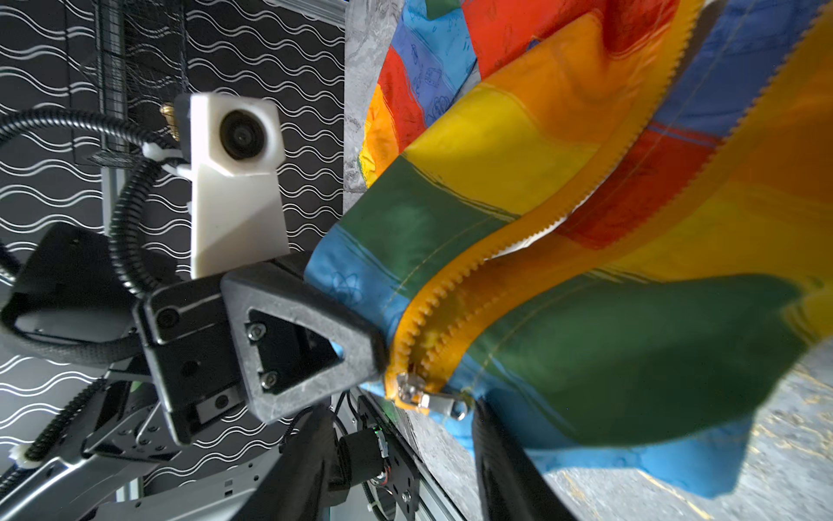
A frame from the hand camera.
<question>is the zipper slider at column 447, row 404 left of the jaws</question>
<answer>Nope.</answer>
